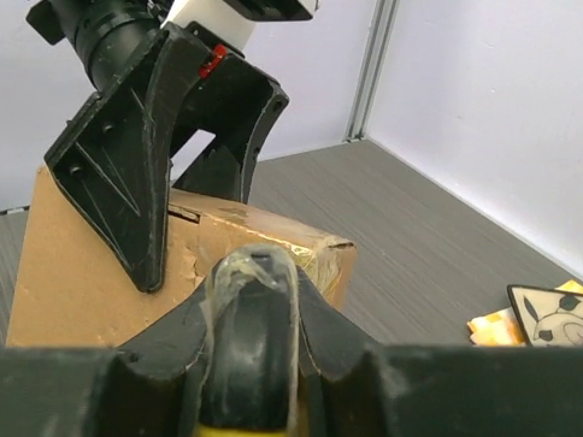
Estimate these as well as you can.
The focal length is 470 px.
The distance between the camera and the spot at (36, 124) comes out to 63.5 cm.
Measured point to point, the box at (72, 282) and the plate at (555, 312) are 54.9 cm apart.
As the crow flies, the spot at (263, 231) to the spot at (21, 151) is 57.5 cm.
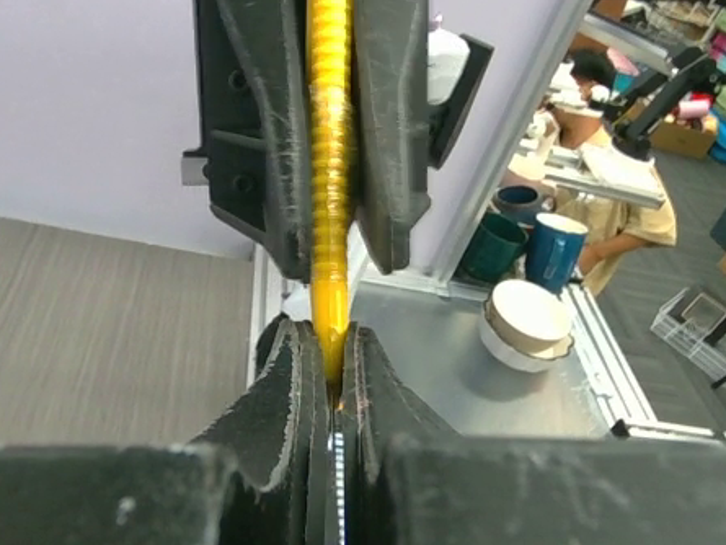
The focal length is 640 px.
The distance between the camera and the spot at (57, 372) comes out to 69.4 cm.
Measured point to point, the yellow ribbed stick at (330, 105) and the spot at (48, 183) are 83.2 cm apart.
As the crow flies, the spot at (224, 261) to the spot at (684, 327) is 228.9 cm.
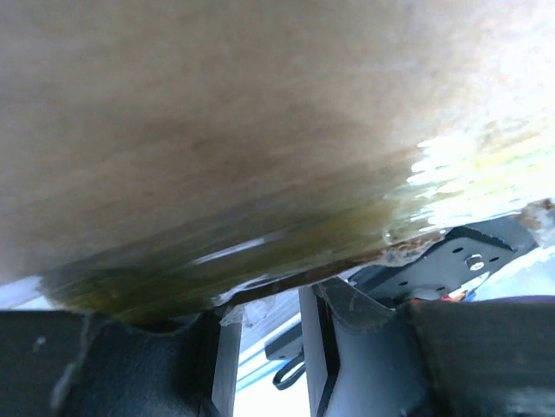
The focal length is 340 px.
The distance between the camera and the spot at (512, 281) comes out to 26.5 cm.
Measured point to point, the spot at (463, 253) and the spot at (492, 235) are 1.9 cm apart.
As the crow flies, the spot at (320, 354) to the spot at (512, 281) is 25.7 cm.
